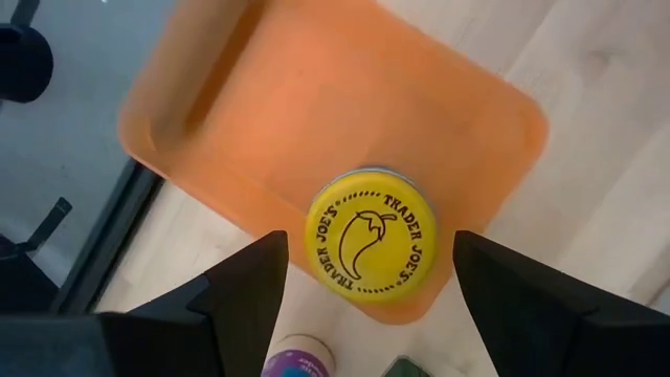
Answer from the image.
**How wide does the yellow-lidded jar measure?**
1.8 inches

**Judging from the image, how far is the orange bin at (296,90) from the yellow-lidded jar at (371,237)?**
5.5 inches

